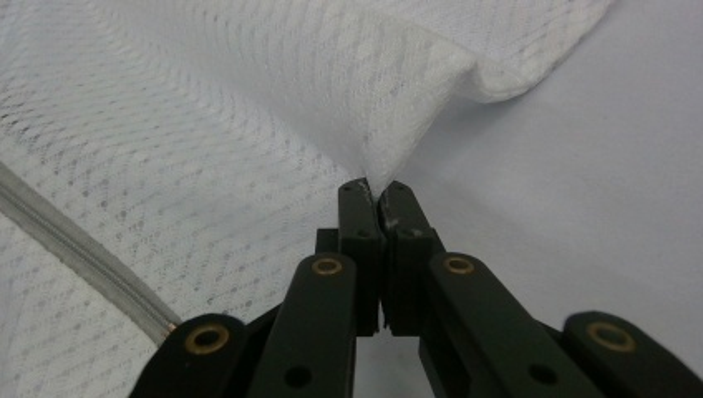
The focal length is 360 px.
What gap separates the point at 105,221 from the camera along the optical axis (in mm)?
141

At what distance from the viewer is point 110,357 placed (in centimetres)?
11.4

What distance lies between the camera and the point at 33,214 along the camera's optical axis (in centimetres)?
15.2

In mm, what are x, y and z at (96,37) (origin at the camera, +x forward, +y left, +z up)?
(206, 146, 94)

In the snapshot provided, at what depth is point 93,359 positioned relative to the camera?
0.115 meters

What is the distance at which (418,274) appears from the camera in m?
0.077

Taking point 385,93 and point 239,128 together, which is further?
point 239,128

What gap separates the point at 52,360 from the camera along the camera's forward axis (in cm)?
11.9

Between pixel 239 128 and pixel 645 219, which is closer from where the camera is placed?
pixel 645 219

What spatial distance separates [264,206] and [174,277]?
1.52 inches

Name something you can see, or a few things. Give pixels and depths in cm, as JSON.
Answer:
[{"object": "zipper", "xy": [75, 249], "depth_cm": 13.8}]

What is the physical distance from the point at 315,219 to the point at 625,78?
115 mm

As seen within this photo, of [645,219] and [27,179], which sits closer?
[645,219]

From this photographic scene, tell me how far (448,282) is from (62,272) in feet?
0.477

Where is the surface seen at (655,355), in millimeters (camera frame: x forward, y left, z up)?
(53, -45, -23)

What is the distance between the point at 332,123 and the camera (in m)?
0.138

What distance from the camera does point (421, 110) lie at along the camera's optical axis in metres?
0.111

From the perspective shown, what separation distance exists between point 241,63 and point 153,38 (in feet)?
0.211
